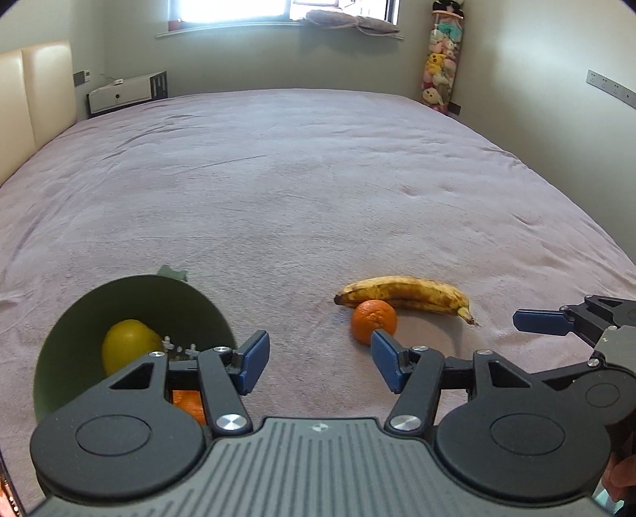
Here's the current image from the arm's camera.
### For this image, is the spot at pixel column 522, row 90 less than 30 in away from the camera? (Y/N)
N

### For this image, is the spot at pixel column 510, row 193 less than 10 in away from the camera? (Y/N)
N

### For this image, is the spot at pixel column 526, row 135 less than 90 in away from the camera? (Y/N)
Y

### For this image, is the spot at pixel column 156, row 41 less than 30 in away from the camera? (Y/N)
N

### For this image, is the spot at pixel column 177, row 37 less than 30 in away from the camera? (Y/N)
N

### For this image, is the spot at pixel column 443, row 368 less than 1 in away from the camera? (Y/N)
N

